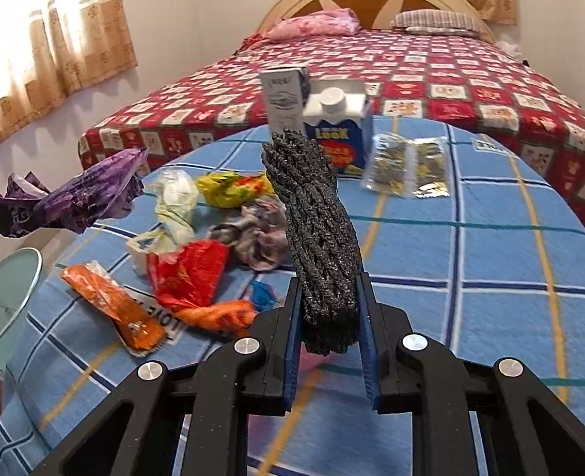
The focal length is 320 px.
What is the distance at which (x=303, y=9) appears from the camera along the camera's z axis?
2.102 m

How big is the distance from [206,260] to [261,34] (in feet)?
7.650

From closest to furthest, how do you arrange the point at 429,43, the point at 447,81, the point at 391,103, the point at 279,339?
the point at 279,339
the point at 391,103
the point at 447,81
the point at 429,43

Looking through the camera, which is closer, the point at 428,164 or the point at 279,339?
the point at 279,339

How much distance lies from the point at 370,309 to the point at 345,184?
0.925 ft

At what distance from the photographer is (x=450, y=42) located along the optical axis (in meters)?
1.311

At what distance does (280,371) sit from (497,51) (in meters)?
1.721

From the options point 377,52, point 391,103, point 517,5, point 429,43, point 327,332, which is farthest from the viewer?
point 517,5

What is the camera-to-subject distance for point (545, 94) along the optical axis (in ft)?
1.822

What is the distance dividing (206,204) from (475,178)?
1.014ft

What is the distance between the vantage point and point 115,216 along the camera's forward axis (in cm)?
20.8

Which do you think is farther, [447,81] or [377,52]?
[377,52]

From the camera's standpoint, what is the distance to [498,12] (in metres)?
1.536

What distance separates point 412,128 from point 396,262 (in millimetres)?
260

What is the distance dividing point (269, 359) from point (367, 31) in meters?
2.522

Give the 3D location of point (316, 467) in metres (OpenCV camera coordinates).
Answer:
(0.009, 0.127, 0.141)

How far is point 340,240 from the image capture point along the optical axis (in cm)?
12.8

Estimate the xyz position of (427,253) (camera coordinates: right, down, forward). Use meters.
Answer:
(0.113, 0.015, 0.252)

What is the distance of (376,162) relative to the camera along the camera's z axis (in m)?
0.358

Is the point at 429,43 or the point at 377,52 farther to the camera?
the point at 429,43

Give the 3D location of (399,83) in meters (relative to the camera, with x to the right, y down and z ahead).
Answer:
(0.246, -0.358, 0.650)

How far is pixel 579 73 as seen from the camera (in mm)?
1324

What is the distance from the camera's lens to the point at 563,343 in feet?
0.486
